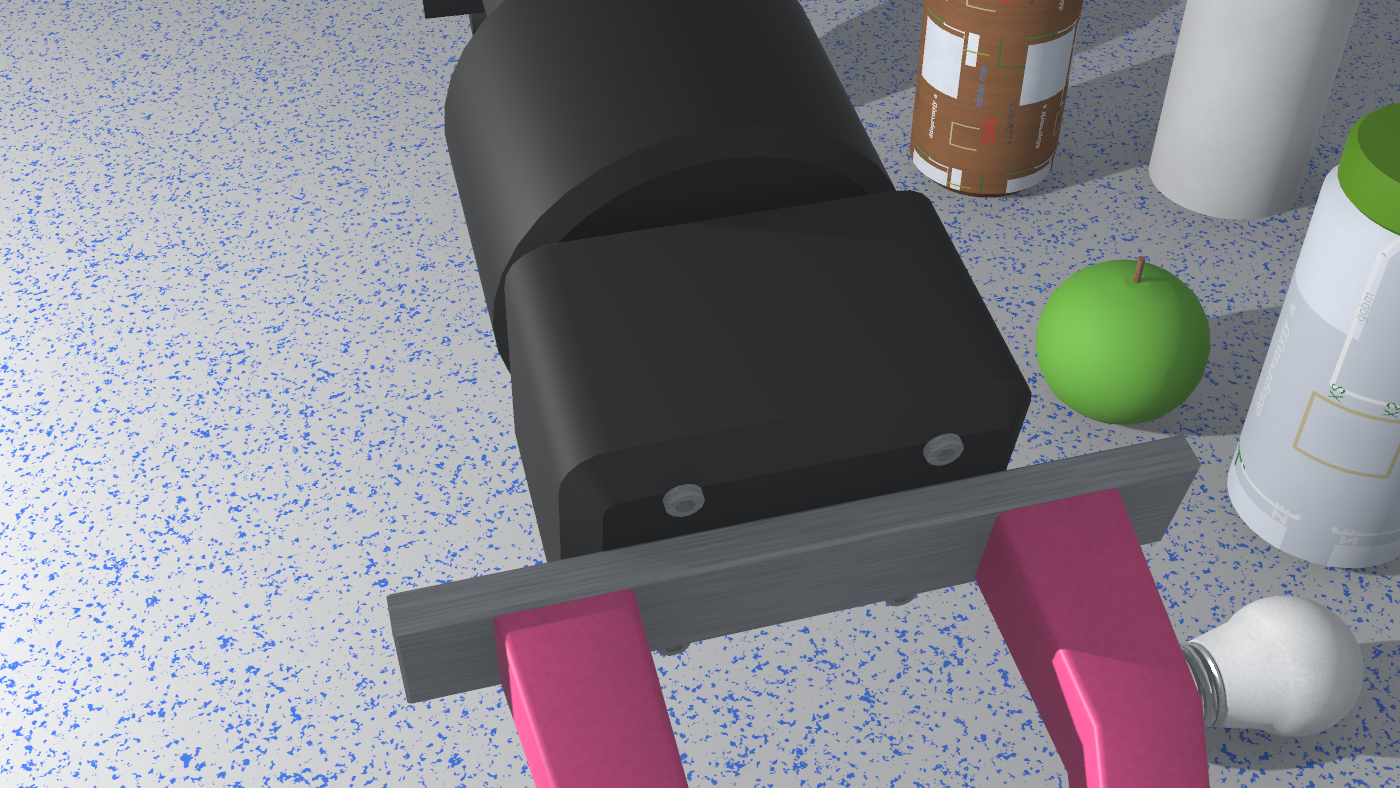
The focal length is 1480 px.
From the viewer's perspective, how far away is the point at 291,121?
71.2 centimetres

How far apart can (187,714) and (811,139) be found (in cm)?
33.5

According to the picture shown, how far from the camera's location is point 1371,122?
1.404ft

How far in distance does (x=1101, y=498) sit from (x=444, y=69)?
1.996 ft

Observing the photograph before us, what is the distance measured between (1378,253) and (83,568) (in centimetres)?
42.2

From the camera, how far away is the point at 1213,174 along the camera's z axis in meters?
0.63

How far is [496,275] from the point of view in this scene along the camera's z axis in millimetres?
213

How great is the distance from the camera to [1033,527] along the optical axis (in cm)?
19.1

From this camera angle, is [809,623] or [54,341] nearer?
[809,623]

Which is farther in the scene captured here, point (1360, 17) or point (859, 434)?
point (1360, 17)

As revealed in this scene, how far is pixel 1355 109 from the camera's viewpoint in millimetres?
710

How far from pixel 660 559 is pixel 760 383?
0.083 feet

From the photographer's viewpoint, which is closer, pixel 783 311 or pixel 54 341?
pixel 783 311

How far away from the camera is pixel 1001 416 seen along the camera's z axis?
18.7 cm

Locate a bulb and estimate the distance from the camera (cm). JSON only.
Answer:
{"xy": [1277, 668], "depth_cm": 42.3}

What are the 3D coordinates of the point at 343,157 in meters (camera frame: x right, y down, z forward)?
(-0.166, -0.110, 0.688)

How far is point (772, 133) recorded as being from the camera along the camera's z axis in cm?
20.2

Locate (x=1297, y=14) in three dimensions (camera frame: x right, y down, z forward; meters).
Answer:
(0.234, -0.149, 0.578)
